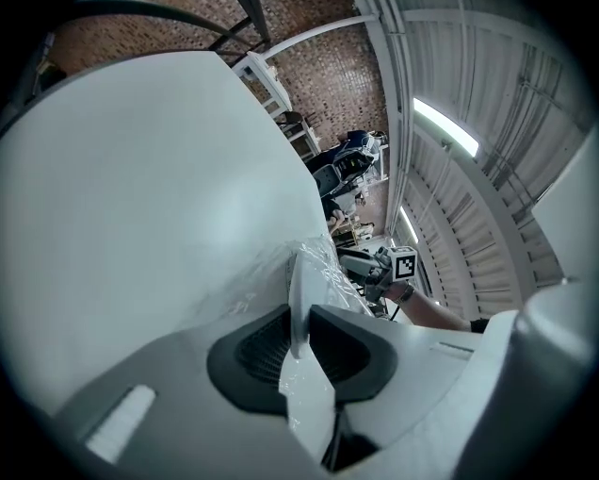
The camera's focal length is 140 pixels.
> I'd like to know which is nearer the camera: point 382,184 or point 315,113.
point 315,113
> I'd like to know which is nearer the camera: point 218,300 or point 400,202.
point 218,300
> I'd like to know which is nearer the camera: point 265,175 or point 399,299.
point 265,175
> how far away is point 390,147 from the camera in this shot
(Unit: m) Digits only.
2.68
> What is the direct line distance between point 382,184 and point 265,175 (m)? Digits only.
4.72
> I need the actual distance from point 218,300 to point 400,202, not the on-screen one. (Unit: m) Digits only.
5.22
